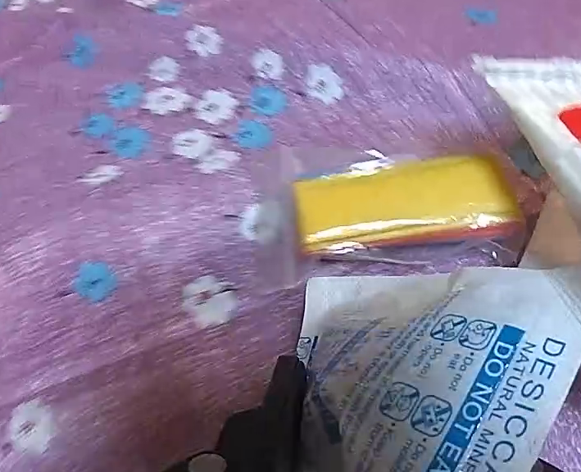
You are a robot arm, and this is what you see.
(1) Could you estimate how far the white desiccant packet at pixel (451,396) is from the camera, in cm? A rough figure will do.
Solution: It's 8 cm away.
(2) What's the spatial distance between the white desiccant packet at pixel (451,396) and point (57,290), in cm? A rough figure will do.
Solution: Somewhere around 16 cm.
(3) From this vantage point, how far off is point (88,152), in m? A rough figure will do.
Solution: About 0.24 m from the camera.
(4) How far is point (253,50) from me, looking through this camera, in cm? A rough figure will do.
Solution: I'd estimate 28 cm.
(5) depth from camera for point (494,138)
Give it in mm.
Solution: 222 mm from the camera.
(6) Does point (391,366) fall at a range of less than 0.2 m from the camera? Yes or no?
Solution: yes
